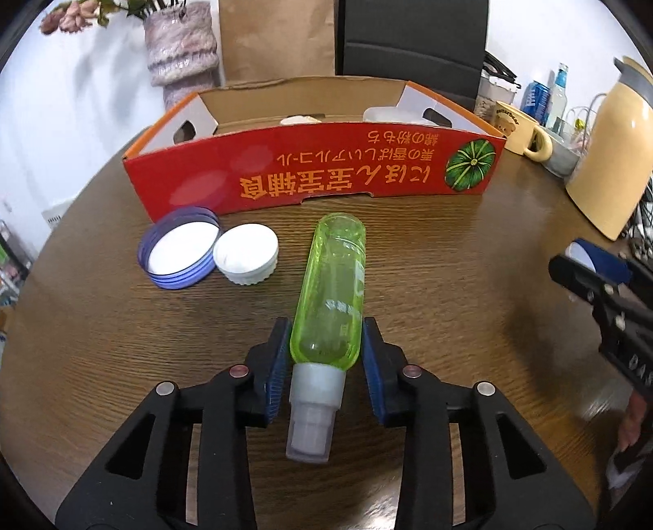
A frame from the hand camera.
Is point (147, 303) nearer to the point the photo was taken from than point (247, 177)? (Y/N) Y
What distance separates point (525, 326) from the camera? [centimetres] 12.7 cm from the camera.
For this image, determine the depth of point (290, 120). [centimetres] Somewhere near 22.6 cm.
Which of the two, point (367, 270) or point (294, 401), is further from the camera? That would be point (367, 270).
Range to point (300, 345)? [centimetres] It's roughly 9.8 cm from the lens.
